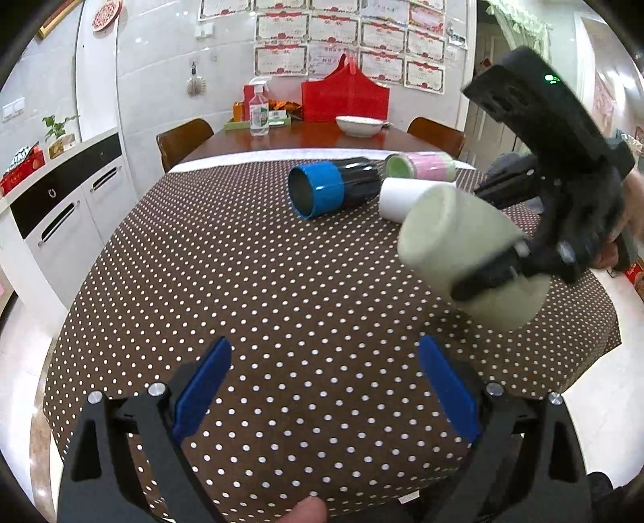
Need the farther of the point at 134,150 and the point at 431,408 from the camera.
The point at 134,150.
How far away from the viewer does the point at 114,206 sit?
Approx. 0.975 meters.
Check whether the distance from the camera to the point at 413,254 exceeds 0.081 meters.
Yep.
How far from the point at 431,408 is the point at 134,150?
Approx. 1.693 meters.
